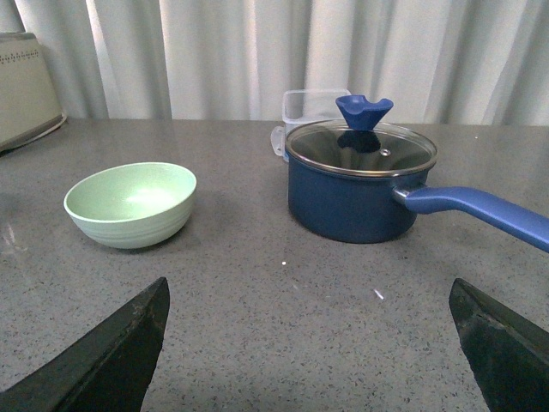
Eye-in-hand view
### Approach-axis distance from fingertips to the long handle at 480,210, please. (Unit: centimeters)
15.3 cm

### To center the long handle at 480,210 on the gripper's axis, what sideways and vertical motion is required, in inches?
right: 6.0 in and down: 2.5 in

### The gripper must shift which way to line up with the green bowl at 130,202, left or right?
left

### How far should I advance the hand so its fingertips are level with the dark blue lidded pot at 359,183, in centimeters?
22.8 cm

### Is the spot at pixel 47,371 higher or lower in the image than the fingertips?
lower

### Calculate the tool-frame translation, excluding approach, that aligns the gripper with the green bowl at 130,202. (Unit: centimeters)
left: 18.9 cm and down: 13.6 cm

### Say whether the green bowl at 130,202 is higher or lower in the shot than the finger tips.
higher

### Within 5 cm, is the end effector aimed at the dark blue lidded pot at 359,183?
no

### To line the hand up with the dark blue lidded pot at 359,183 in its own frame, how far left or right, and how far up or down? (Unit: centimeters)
right: 7.5 cm and down: 7.5 cm

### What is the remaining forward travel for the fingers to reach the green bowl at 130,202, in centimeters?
29.7 cm

